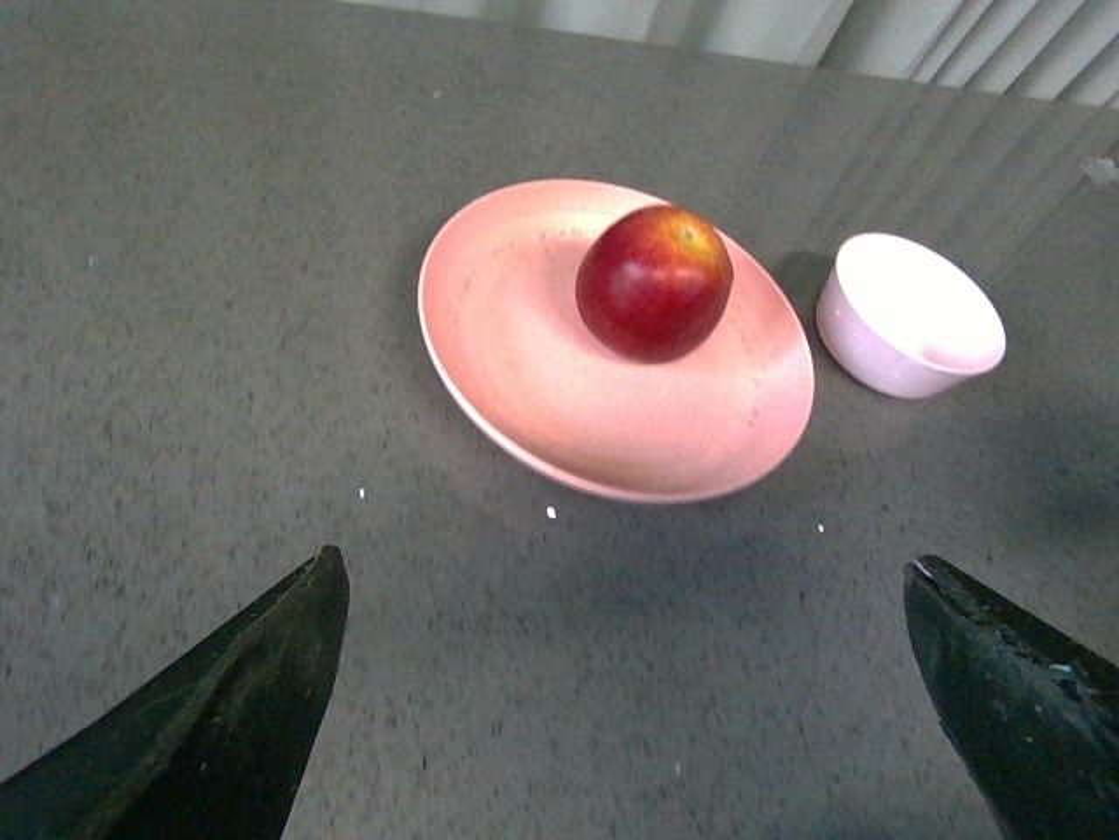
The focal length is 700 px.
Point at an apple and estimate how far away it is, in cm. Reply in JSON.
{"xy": [654, 279], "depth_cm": 34.8}
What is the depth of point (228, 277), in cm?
34.7
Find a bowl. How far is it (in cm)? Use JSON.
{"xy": [903, 319], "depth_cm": 47.1}
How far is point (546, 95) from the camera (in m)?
0.527
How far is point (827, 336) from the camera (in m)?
0.437
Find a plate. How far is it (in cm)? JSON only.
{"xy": [693, 427], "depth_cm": 36.8}
